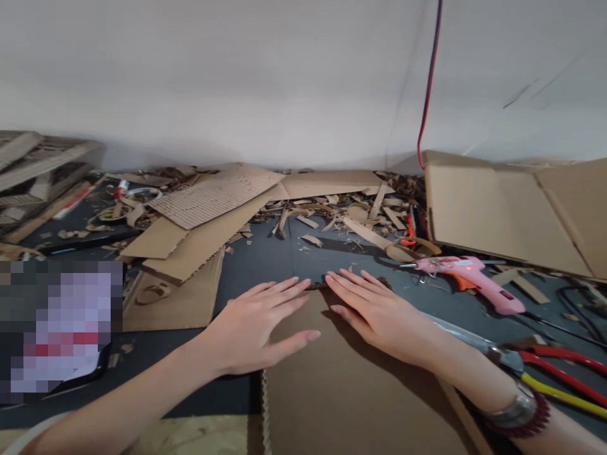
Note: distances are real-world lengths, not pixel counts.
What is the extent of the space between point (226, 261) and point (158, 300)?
108 millimetres

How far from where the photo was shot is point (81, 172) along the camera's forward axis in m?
0.416

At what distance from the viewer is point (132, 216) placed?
13.34 inches

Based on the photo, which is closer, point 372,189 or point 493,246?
point 493,246

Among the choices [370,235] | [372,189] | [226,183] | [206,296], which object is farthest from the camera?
[372,189]

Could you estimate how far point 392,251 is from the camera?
340 millimetres

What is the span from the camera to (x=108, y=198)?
403mm

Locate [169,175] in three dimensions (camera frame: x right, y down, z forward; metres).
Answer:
(-0.329, -0.172, 0.462)

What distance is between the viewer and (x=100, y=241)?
0.304 meters

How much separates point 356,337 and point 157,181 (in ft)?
1.817

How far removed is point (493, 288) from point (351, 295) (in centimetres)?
21.1

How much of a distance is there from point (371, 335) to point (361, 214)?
27.9cm

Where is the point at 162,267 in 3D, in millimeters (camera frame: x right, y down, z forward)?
(-199, 74, 264)

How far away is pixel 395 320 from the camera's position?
21.1 cm

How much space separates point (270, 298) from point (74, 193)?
0.526 metres

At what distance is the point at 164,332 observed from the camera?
0.224m

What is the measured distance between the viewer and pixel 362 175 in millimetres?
538

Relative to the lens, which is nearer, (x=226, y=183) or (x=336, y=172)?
(x=226, y=183)

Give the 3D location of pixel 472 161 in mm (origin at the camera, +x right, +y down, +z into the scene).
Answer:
(389, -205, 502)

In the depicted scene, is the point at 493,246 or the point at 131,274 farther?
the point at 493,246

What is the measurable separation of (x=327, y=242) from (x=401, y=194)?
0.276 meters

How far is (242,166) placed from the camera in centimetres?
48.1

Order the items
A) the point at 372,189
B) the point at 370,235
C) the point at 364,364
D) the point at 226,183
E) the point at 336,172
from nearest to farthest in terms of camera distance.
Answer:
the point at 364,364, the point at 370,235, the point at 226,183, the point at 372,189, the point at 336,172
